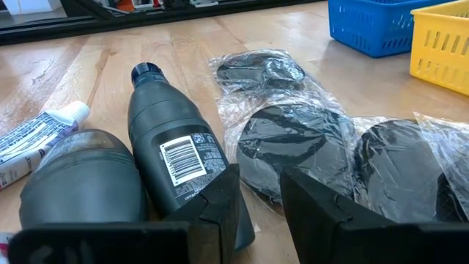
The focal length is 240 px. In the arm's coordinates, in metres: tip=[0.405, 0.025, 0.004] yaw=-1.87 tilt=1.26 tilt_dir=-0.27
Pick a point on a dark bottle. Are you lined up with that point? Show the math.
Dark bottle: at (181, 160)
Where the gripper would land, going straight down: (258, 207)
Error right in the picture: about -0.037 m
Error up in the picture: about 0.009 m
Picture right, in the arm's axes = (cos(yaw), sin(yaw)) = (cos(-1.87), sin(-1.87)) = (-0.295, -0.956)
Picture up, in the arm's axes = (-sin(yaw), cos(yaw)) = (0.956, -0.295)
Move = error right * picture right + error up * picture up = -0.037 * (-0.295, -0.956) + 0.009 * (0.956, -0.295) = (0.020, 0.033) m
Goal = tip + move = (0.405, 0.025) + (0.020, 0.033) = (0.425, 0.058) m
Length of the move = sqrt(0.020^2 + 0.033^2) = 0.039 m
Lined up (within 0.02 m)? 0.039 >= 0.02, so no
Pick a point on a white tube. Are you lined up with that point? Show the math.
White tube: at (26, 143)
Where the gripper would land, going straight down: (258, 207)
Error right in the picture: about -0.170 m
Error up in the picture: about 0.059 m
Picture right, in the arm's axes = (cos(yaw), sin(yaw)) = (cos(-1.87), sin(-1.87)) = (-0.295, -0.956)
Picture up, in the arm's axes = (-sin(yaw), cos(yaw)) = (0.956, -0.295)
Move = error right * picture right + error up * picture up = -0.170 * (-0.295, -0.956) + 0.059 * (0.956, -0.295) = (0.107, 0.145) m
Goal = tip + move = (0.405, 0.025) + (0.107, 0.145) = (0.512, 0.170) m
Length of the move = sqrt(0.107^2 + 0.145^2) = 0.180 m
Lined up (within 0.02 m)? 0.180 >= 0.02, so no
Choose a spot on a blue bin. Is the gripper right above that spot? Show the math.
Blue bin: at (370, 23)
Where the gripper would land, going straight down: (258, 207)
Error right in the picture: about 0.134 m
Error up in the picture: about 0.198 m
Picture right, in the arm's axes = (cos(yaw), sin(yaw)) = (cos(-1.87), sin(-1.87)) = (-0.295, -0.956)
Picture up, in the arm's axes = (-sin(yaw), cos(yaw)) = (0.956, -0.295)
Move = error right * picture right + error up * picture up = 0.134 * (-0.295, -0.956) + 0.198 * (0.956, -0.295) = (0.150, -0.187) m
Goal = tip + move = (0.405, 0.025) + (0.150, -0.187) = (0.555, -0.162) m
Length of the move = sqrt(0.150^2 + (-0.187)^2) = 0.240 m
Lined up (within 0.02 m)? 0.240 >= 0.02, so no
